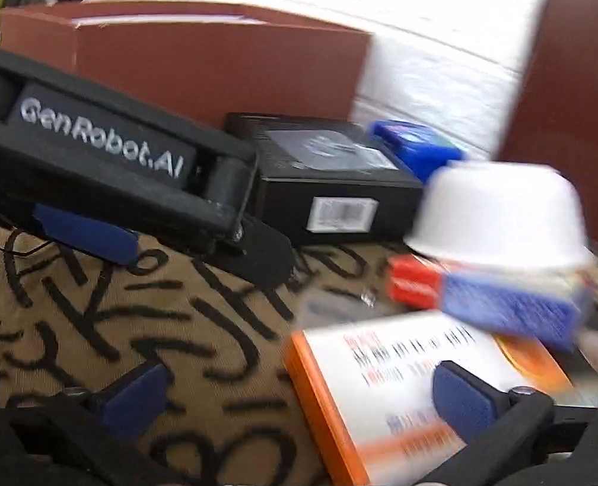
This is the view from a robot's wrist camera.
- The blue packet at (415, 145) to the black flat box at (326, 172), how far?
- About 81 mm.
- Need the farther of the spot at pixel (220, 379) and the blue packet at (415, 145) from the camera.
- The blue packet at (415, 145).
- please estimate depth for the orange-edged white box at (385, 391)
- About 149 mm.
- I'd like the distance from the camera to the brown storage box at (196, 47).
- About 239 mm.
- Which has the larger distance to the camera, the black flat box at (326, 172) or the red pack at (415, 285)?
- The black flat box.
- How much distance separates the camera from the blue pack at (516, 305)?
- About 165 mm.
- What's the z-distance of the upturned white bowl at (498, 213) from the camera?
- About 203 mm.
